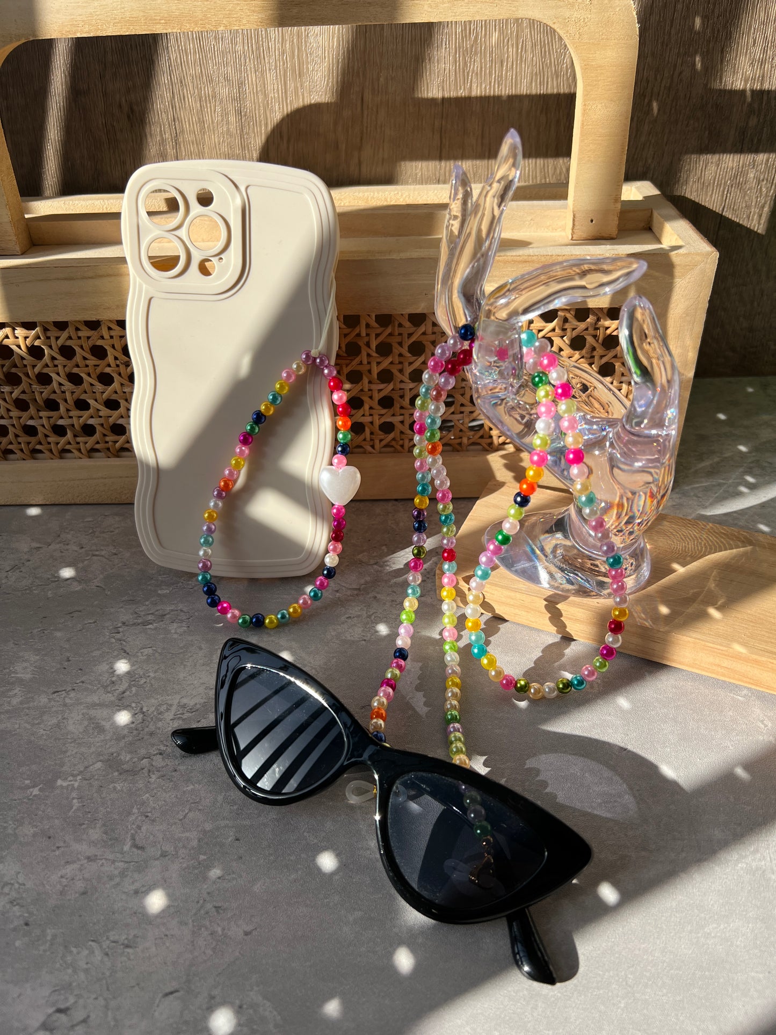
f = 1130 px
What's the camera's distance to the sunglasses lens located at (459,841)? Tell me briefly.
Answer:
Close to 0.363m.
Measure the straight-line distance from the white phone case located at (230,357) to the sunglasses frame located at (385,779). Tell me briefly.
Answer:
approx 0.184m
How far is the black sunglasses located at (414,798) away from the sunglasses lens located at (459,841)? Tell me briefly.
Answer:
~0.020m
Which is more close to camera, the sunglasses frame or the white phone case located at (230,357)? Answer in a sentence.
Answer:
The sunglasses frame is nearer.
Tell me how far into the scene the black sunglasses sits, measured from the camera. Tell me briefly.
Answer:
Close to 0.371m.
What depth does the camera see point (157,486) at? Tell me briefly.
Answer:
Close to 0.478m.
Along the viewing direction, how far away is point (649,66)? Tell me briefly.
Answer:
0.525m from the camera.
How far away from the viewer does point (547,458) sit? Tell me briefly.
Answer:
Looks like 0.411m.
